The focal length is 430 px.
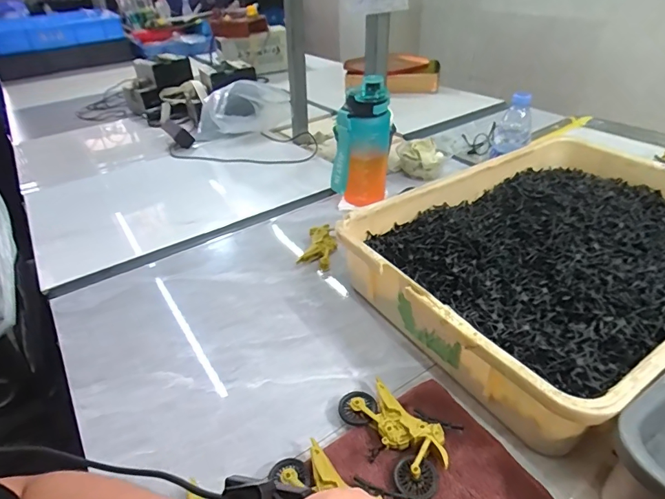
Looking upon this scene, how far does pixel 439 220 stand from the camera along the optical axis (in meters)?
0.612

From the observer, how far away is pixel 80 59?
5.856 ft

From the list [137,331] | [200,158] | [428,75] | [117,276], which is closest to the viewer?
[137,331]

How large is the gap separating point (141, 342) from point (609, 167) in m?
0.772

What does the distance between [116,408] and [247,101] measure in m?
0.794

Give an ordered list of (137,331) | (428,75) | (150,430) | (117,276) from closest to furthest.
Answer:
(150,430) < (137,331) < (117,276) < (428,75)

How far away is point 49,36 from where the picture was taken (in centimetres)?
173.2

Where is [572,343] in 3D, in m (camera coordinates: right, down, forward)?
(0.248, 0.098, 0.450)

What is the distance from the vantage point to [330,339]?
0.530 metres

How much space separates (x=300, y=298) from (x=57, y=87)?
5.210 feet

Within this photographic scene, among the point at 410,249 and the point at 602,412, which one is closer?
the point at 602,412

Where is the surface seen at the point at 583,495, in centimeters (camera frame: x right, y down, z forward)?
(21.8, 21.4, 37.8)

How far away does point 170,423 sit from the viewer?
43.9 cm

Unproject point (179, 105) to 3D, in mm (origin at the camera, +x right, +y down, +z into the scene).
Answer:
(-431, -407, 1190)

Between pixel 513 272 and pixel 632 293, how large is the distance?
12.4 cm

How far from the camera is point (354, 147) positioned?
28.04 inches

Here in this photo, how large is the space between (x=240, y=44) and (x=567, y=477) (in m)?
1.601

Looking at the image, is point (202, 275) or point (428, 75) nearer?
point (202, 275)

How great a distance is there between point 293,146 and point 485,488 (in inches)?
32.36

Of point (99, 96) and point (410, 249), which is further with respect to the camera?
point (99, 96)

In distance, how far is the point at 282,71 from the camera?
154.4 centimetres

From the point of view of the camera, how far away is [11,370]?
558 mm

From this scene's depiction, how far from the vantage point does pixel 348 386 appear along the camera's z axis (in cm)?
47.0
